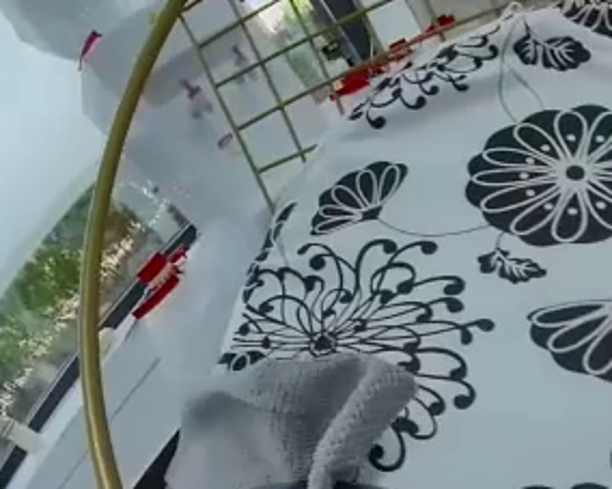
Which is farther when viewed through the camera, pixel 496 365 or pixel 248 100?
pixel 248 100

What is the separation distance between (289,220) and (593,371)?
197 mm

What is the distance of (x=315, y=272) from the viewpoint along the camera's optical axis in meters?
0.205

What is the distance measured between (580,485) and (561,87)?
0.654 ft

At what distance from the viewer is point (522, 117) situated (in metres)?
0.166

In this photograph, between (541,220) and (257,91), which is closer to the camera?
(541,220)

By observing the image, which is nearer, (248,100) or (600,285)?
(600,285)

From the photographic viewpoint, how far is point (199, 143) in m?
0.582

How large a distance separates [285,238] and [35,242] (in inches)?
46.79

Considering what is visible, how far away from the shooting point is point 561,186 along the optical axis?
14.5 centimetres

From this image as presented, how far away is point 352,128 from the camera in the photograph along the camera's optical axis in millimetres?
217

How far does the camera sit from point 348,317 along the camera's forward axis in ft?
0.576

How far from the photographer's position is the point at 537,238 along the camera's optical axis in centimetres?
14.2

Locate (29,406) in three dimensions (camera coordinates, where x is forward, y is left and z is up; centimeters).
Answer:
(93.8, 107.8, -54.4)

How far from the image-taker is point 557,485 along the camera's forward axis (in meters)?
0.075

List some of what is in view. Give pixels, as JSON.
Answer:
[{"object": "grey woven cloth", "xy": [291, 416]}]

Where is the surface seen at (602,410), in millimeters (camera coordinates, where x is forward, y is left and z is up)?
(83, -111, -55)

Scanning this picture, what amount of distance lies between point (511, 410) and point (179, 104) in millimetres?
619
